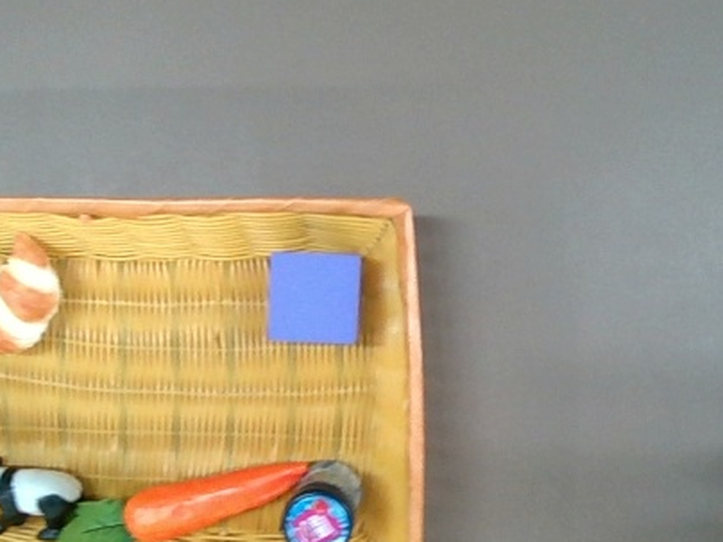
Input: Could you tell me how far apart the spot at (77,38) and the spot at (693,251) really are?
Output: 0.500 meters
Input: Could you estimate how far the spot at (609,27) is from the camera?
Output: 0.534 meters
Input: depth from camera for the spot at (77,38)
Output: 0.555 meters
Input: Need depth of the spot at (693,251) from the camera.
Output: 0.524 meters
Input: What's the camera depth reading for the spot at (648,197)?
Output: 0.527 meters
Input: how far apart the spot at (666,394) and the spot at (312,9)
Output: 0.398 meters
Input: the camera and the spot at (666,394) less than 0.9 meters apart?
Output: yes
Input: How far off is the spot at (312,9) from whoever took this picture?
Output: 0.546 meters
